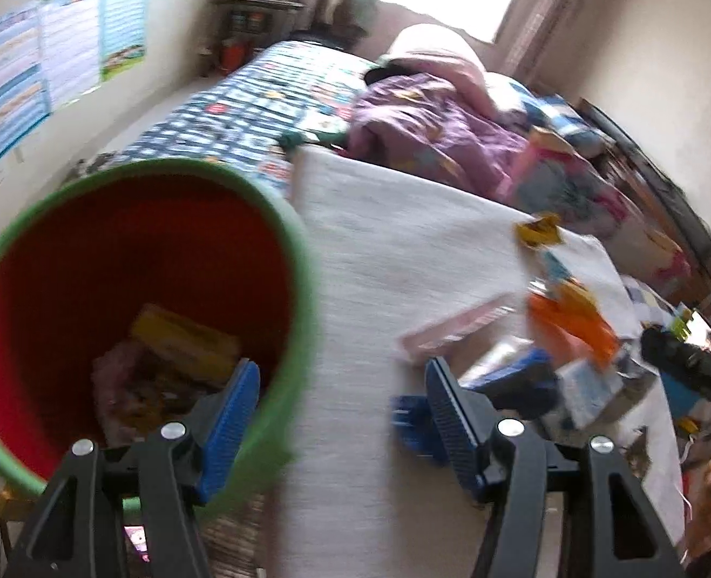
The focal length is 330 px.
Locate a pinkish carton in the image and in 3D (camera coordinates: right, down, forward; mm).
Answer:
(117, 373), at (-230, 84, 256)

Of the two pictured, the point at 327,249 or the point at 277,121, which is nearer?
the point at 327,249

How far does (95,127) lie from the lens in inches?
47.39

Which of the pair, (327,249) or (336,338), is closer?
(336,338)

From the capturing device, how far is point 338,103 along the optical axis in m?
1.228

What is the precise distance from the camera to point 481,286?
30.2 centimetres

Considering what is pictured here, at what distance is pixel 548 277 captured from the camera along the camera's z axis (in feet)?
0.912

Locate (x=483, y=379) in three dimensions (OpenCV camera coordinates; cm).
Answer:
(8.2, 5.8, 19.6)

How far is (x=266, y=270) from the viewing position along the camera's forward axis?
0.226 meters

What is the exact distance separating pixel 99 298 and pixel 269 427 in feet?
0.776

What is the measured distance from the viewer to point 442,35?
4.823ft

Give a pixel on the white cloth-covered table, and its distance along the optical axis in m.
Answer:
(401, 222), 0.317 m

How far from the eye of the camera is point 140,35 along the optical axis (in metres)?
1.164

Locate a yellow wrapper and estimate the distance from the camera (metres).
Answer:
[185,341], 0.306 metres

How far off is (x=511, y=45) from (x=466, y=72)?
1.429 m

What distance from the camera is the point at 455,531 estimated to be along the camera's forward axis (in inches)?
6.41

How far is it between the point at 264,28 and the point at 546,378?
288.1 centimetres

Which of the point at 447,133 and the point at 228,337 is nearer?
the point at 228,337

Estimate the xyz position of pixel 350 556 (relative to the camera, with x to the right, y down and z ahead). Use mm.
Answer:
(-2, 149, 141)

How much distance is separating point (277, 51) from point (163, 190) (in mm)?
1841
